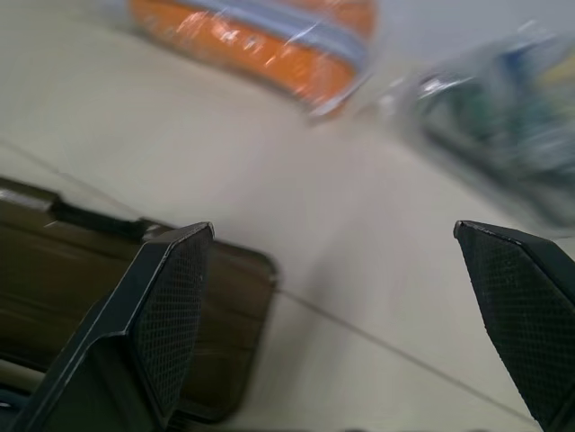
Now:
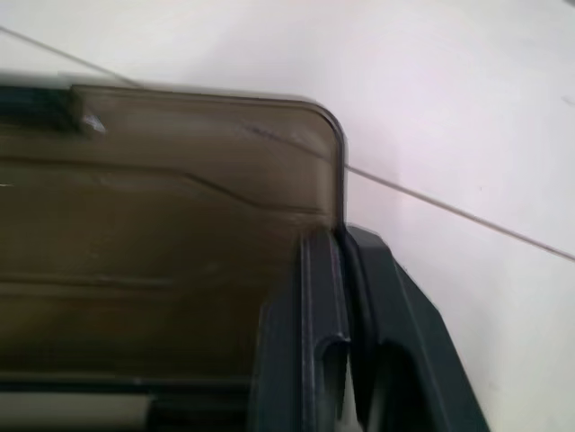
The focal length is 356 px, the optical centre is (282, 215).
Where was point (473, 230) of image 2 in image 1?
[368, 350]
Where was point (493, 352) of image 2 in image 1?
out of view
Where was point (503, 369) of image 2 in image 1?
out of view
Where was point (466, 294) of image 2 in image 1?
[354, 395]
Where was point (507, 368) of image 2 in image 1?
out of view
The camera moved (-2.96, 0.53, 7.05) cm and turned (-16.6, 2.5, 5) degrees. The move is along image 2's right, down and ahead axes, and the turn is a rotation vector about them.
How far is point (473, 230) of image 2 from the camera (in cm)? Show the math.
Same point in image 1: (368, 350)
Lens distortion: small
With the camera's turn undone = (368, 350) rotated by (16.6, -2.5, -5) degrees = (353, 234)
Parallax in x = 353 - 473 = -120 px
Pixels from centre = 353 - 282 = 71 px
Depth = (focal length × move right - pixels from centre × move ahead) / parallax = (356 × (-2.96) - 71 × 7.05) / (-120) = (-1053.76 - 500.55) / (-120) = -1554.31 / (-120) = 13.0 cm
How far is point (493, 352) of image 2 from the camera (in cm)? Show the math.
Same point in image 1: out of view, so can't triangulate
Depth ≈ 10.9 cm
